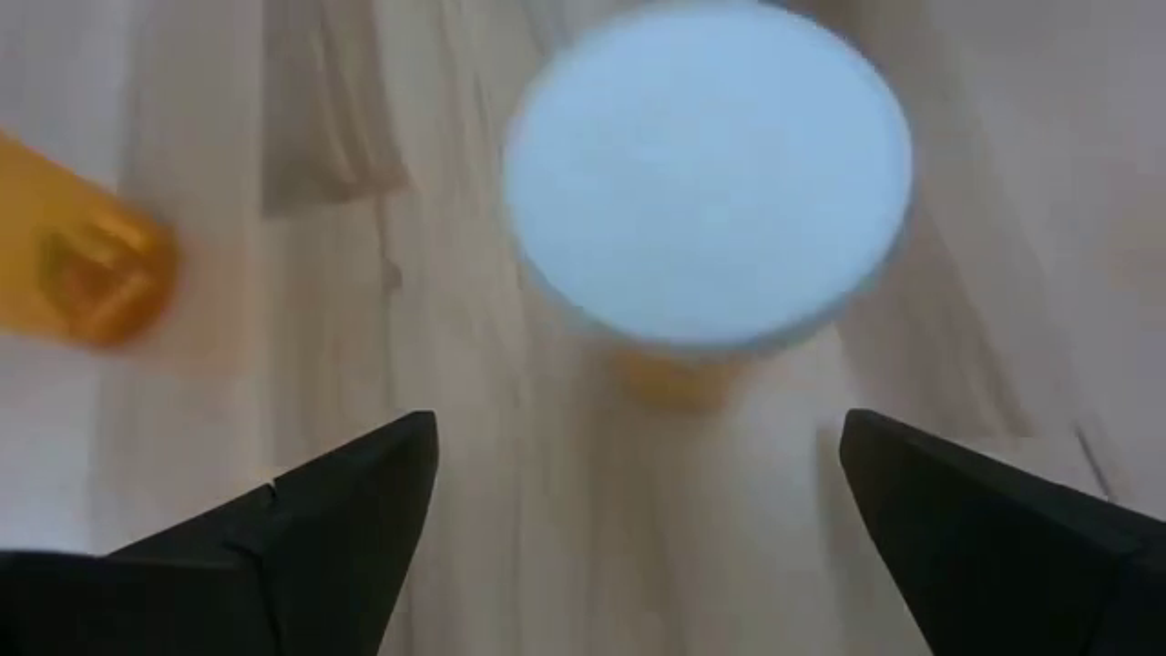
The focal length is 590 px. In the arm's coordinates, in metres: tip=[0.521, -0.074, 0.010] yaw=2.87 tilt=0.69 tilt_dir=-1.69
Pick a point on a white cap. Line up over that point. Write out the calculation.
White cap: at (709, 174)
Spot straight below the gripper: (645, 444)
Offset right in the image ≈ 0.010 m
Offset up in the image ≈ 0.023 m
Image right, in the arm's axes = (cos(yaw), sin(yaw)) = (cos(2.87), sin(2.87)) = (-0.963, 0.268)
Image up, in the arm's axes = (-sin(yaw), cos(yaw)) = (-0.268, -0.963)
Move = offset right * image right + offset up * image up = 0.010 * (-0.963, 0.268) + 0.023 * (-0.268, -0.963) = (-0.016, -0.019) m
Goal = tip + move = (0.521, -0.074) + (-0.016, -0.019) = (0.505, -0.093) m
Length of the move = sqrt((-0.016)^2 + (-0.019)^2) = 0.025 m
Lined up already (within 0.02 m)? 0.025 >= 0.02, so no
